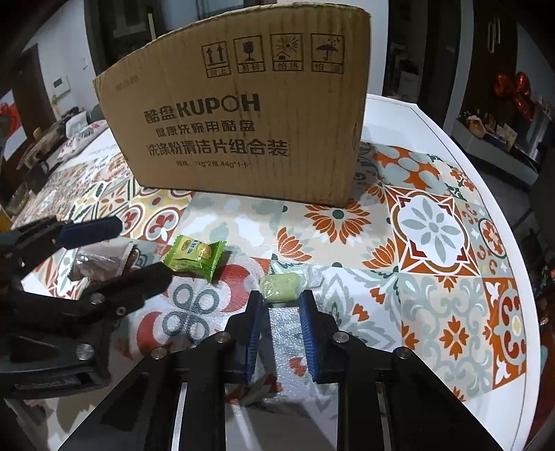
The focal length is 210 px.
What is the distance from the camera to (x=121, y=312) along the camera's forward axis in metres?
0.072

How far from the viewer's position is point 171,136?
14.5 centimetres

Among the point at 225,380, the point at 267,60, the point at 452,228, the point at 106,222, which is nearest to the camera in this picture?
the point at 225,380

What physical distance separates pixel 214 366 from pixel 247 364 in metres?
0.013

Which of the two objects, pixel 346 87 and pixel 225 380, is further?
pixel 346 87

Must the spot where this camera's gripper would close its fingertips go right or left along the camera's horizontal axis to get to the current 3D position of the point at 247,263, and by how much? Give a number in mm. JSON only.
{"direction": "left", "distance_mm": 25}

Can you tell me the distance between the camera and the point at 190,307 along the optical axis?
0.130 meters

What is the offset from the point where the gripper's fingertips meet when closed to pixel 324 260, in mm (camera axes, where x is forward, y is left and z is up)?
(17, -29, 22)

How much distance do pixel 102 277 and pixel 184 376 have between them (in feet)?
0.448

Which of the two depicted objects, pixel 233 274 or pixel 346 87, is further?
pixel 233 274

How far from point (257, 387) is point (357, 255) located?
110 millimetres

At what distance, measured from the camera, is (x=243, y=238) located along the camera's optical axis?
0.530ft

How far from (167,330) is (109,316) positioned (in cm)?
6.3

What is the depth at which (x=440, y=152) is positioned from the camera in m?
0.238

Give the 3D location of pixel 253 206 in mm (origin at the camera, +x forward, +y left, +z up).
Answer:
(181, 23, 28)

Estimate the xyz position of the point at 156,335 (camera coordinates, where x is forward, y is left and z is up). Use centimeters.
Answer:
(11.7, 8.5, -6.6)

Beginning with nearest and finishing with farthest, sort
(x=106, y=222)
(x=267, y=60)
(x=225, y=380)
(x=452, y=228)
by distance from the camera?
1. (x=225, y=380)
2. (x=267, y=60)
3. (x=106, y=222)
4. (x=452, y=228)

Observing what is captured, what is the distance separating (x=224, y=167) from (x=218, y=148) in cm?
1.9

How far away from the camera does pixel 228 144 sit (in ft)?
0.468

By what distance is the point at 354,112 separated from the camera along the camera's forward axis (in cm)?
10.2

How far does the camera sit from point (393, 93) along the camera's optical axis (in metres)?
0.978

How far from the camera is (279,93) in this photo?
0.103 m

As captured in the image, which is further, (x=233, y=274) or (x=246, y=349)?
(x=233, y=274)

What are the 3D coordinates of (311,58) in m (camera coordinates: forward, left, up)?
(0.081, -0.016, 0.094)

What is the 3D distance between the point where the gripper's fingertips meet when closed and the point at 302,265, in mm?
28

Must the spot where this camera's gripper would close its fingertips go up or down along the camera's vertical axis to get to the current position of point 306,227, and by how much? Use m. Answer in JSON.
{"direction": "up", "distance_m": 0.045}

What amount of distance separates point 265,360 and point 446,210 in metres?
0.211
